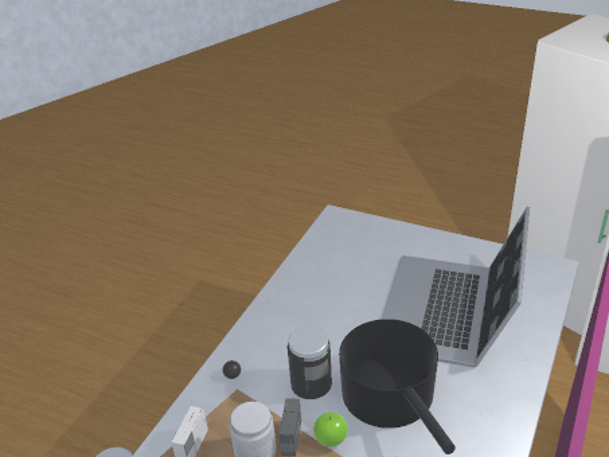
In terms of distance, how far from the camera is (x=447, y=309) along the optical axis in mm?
1649

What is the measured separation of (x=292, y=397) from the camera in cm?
148.1

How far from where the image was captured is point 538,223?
92.32 inches

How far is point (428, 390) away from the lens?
1378 millimetres

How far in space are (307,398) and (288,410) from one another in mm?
106

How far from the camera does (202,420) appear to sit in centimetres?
138.5

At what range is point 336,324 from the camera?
165.0cm

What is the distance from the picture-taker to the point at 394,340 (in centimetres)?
151.9

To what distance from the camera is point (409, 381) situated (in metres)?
1.491

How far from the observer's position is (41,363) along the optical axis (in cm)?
246.3

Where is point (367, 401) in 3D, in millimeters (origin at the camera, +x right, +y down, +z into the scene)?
(124, 339, 1367)

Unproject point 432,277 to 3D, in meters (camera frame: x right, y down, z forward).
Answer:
(0.320, 0.124, 1.748)

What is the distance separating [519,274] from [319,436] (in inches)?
20.71

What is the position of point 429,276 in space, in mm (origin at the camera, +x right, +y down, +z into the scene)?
(315, 121, 1753)
